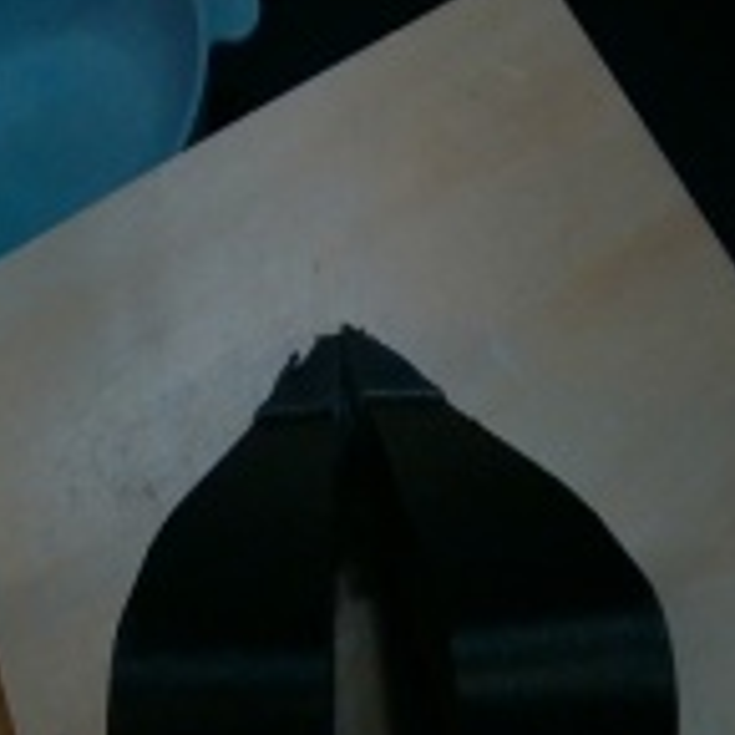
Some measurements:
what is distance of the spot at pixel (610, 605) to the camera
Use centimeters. 7.6
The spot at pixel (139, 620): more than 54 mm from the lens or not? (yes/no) Yes.
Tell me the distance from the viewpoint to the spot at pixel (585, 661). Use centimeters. 7.4
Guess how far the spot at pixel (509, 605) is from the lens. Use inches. 3.0
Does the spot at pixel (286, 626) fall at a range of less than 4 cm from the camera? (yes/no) No.
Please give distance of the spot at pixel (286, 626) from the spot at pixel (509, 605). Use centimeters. 2.1
